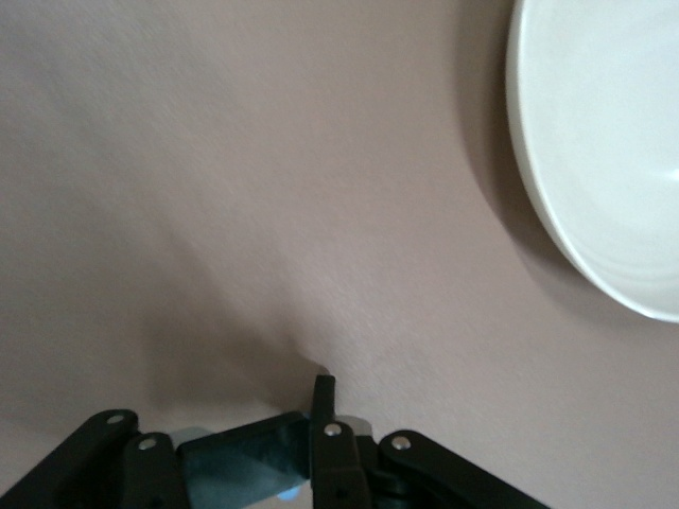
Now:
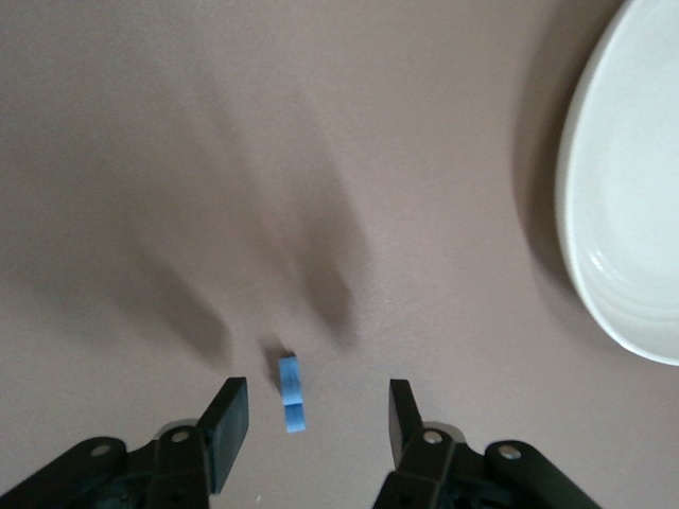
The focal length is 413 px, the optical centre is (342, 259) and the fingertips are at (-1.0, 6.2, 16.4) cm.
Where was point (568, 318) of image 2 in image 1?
[573, 301]
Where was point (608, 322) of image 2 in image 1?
[617, 291]
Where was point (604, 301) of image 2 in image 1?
[605, 272]
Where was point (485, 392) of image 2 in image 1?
[508, 405]
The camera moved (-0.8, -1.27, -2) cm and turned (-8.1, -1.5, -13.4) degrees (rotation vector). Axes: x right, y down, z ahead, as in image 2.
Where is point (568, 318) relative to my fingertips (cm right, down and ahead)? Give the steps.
Same point in image 1: (573, 301)
Lens distortion: small
With the camera's turn undone = (573, 301) rotated by (8.1, 1.5, 13.4) degrees = (575, 297)
Parallax in y = 297 - 318 = -21 px
Pixels from centre = 297 - 259 = 38 px
Depth = (focal length · move down - pixels from centre · move ahead) / parallax = (413 · (-1.27) - 38 · (-2)) / (-21) = (-524.51 - (-76)) / (-21) = -448.51 / (-21) = 21.4 cm
Right of the camera = (x - centre x) · depth / focal length = (568 - 342) · 21.4 / 413 = 11.7 cm
Down from the camera = (y - centre y) · depth / focal length = (318 - 259) · 21.4 / 413 = 3.1 cm
Offset = (right, down, depth) - fingertips = (11.7, 3.1, 21.4) - (-1.0, 6.2, 16.4) = (12.7, -3.1, 5.0) cm
If I closed now, would that point be between the fingertips? no
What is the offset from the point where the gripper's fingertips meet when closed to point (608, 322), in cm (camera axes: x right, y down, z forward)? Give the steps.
Same point in image 1: (617, 291)
Lens distortion: small
With the camera's turn undone = (617, 291) rotated by (8.1, 1.5, 13.4) degrees = (621, 298)
Parallax in y = 298 - 322 = -24 px
Pixels from centre = 298 - 259 = 39 px
Depth = (focal length · move down - pixels from centre · move ahead) / parallax = (413 · (-1.27) - 39 · (-2)) / (-24) = (-524.51 - (-78)) / (-24) = -446.51 / (-24) = 18.6 cm
Right of the camera = (x - centre x) · depth / focal length = (608 - 342) · 18.6 / 413 = 12.0 cm
Down from the camera = (y - centre y) · depth / focal length = (322 - 259) · 18.6 / 413 = 2.8 cm
Offset = (right, down, depth) - fingertips = (12.0, 2.8, 18.6) - (-1.0, 6.2, 16.4) = (13.0, -3.4, 2.2) cm
If I closed now, would that point be between the fingertips? no
